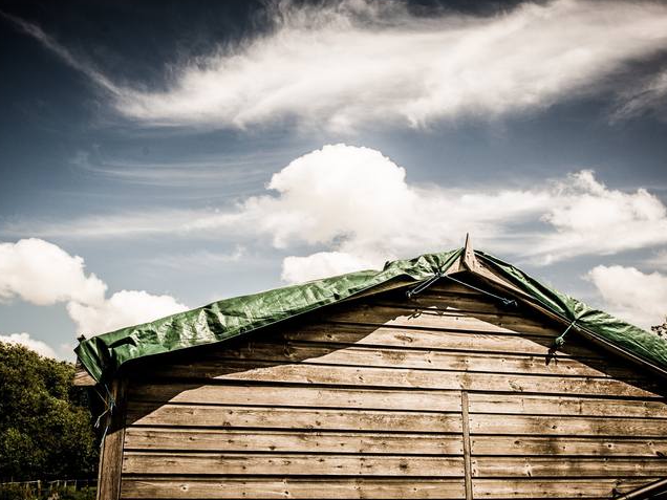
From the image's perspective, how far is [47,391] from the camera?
40.4m

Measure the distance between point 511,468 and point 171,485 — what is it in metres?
4.05

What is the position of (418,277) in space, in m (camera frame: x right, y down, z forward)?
(1.11, 0.36, 5.96)

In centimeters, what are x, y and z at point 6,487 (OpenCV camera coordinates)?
(-2098, 1533, 2878)

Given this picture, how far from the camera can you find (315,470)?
17.1ft

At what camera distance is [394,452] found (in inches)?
215

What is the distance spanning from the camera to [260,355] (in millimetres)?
5442

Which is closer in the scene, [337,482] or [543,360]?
[337,482]

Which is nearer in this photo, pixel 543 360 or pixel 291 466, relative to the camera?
pixel 291 466

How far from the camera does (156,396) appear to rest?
16.6 ft

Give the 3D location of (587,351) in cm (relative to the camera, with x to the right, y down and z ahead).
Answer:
(351, 142, 638)

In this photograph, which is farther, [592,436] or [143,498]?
[592,436]

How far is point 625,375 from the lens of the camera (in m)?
6.38

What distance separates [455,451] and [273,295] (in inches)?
116

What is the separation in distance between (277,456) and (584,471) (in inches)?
156

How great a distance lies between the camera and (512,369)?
607cm

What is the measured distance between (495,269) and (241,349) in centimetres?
350

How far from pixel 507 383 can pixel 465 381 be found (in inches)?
23.1

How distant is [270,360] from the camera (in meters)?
5.45

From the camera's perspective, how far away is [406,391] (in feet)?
18.7

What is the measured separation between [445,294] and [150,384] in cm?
385
